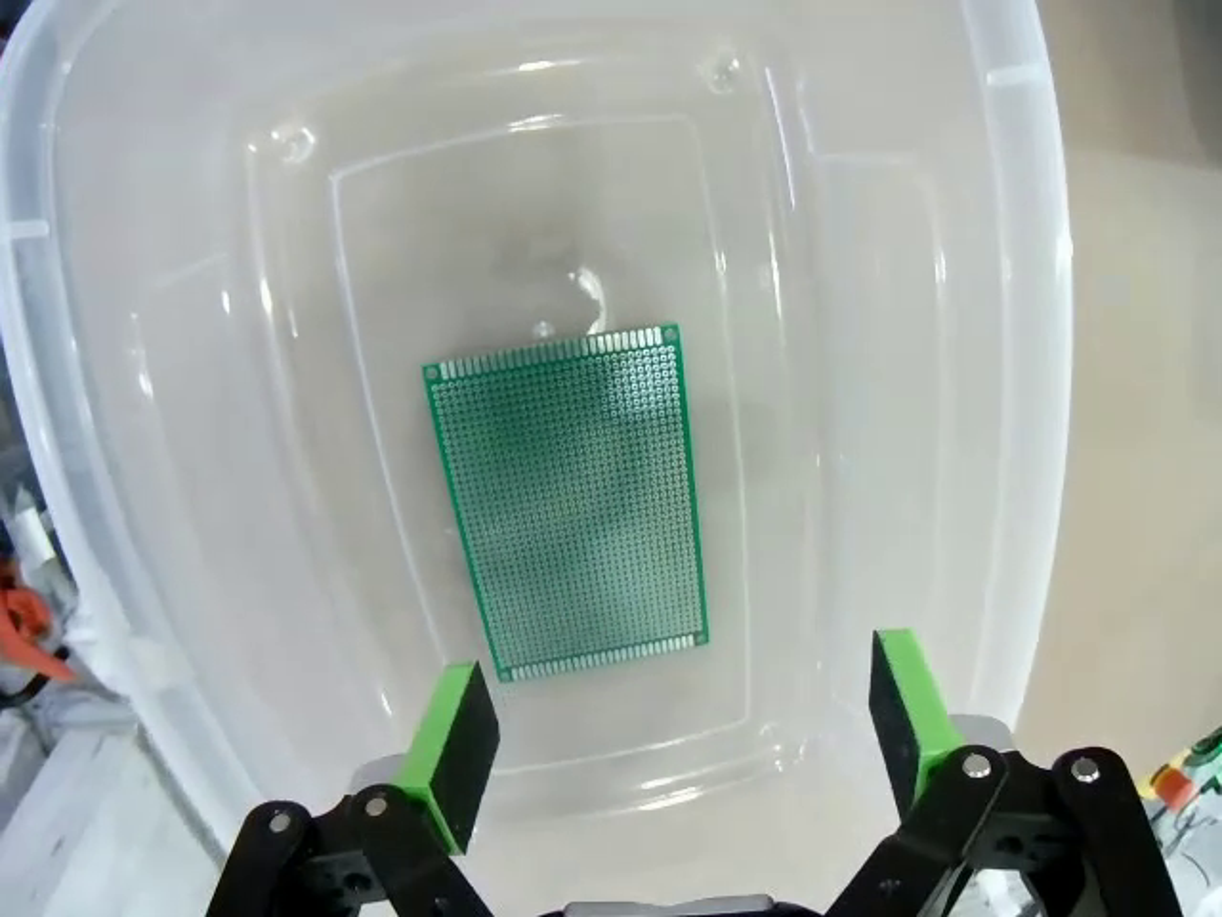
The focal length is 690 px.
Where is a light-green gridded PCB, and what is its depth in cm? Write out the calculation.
Location: (568, 503)
Edge pixels: (457, 525), (694, 482)
Size in the image = √((694 - 457)² + (525 - 482)²) = 241 px
Real size ≈ 8.1 cm
Distance = focal length · real size / size in the image = 690 · 8.1 / 241 = 23.2 cm
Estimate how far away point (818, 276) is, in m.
0.213
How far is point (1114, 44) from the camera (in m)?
0.196
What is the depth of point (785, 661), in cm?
26.7
